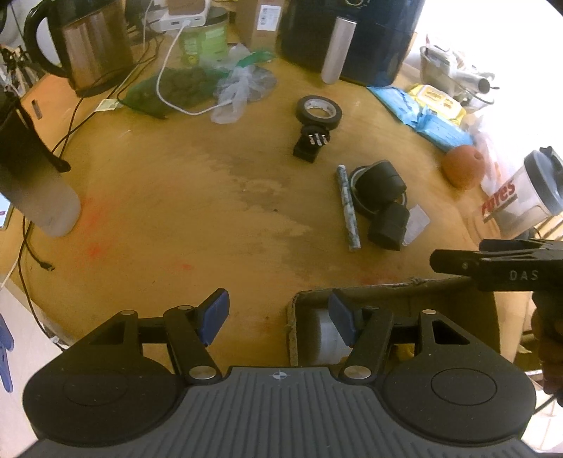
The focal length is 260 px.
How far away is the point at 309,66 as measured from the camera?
1.474ft

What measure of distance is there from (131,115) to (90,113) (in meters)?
0.109

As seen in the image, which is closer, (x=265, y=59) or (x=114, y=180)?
(x=114, y=180)

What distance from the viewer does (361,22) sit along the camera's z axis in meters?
0.322

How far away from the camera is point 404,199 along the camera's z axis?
333mm

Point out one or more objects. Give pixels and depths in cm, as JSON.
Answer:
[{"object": "cardboard box", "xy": [387, 289], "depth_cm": 21.5}]

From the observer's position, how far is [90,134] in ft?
1.098

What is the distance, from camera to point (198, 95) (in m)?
0.365

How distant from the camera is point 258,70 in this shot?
41.3cm

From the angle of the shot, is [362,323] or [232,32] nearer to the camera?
[362,323]

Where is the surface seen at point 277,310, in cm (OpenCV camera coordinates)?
(-0.2, 7.8, 26.4)

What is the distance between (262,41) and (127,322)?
554 millimetres

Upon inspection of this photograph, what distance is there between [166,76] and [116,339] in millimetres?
406

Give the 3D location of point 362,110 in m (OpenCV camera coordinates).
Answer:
(0.151, -0.228, 0.421)

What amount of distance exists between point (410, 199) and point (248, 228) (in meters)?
0.238

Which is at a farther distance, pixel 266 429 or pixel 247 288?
pixel 247 288

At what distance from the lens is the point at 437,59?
0.378m

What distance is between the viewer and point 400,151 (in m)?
0.387
